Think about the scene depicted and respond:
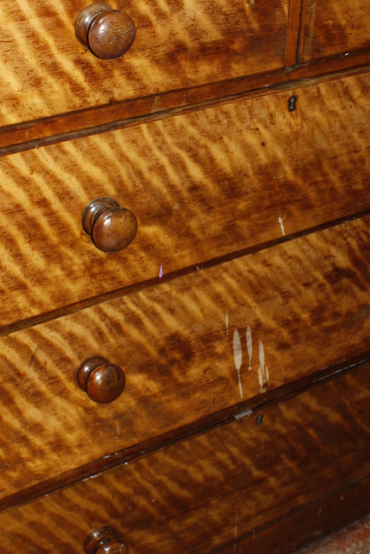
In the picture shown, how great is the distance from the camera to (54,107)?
1052 millimetres

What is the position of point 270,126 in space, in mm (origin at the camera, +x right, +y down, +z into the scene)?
(116, -204, 1243)

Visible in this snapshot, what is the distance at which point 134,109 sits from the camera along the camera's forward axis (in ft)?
3.67

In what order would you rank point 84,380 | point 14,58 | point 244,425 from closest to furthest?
point 14,58 → point 84,380 → point 244,425

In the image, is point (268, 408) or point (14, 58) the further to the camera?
point (268, 408)

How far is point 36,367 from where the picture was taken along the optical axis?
1.22 meters

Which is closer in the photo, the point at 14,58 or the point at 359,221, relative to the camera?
the point at 14,58

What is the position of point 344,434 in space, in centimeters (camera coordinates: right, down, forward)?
(28, 28, 166)

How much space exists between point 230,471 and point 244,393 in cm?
15

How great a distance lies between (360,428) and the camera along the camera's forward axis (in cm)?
168

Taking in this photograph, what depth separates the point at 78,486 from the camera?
1359 mm

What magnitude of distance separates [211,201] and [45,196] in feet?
0.81

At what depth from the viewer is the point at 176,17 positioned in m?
1.08

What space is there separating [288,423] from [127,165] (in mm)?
609

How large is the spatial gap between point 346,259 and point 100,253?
453 mm

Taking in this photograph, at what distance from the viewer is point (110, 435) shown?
1.34m

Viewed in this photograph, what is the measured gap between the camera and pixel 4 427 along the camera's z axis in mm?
1227

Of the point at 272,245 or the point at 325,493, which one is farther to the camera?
the point at 325,493

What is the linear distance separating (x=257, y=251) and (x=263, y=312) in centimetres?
11

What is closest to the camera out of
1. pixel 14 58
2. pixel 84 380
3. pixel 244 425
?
pixel 14 58

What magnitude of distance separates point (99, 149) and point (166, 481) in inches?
22.8

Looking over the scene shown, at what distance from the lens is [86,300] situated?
1.21 metres

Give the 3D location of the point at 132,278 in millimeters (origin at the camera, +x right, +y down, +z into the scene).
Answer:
(-68, 1, 1229)
